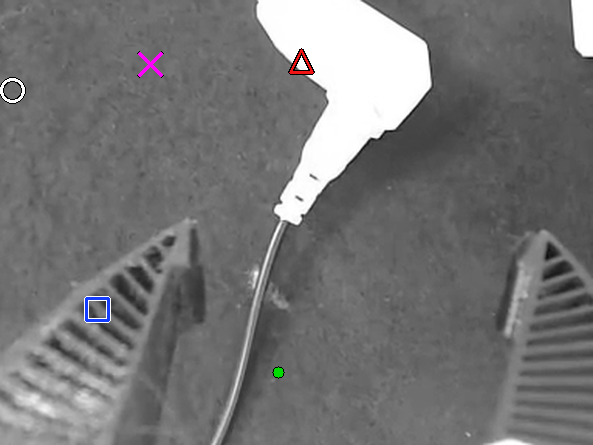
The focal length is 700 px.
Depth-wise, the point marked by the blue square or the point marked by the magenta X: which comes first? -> the point marked by the blue square
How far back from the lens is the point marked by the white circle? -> 9 in
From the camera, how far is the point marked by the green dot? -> 8 in
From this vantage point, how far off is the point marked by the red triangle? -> 8 in
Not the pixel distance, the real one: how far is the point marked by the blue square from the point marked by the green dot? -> 4 in
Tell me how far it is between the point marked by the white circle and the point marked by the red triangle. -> 4 in
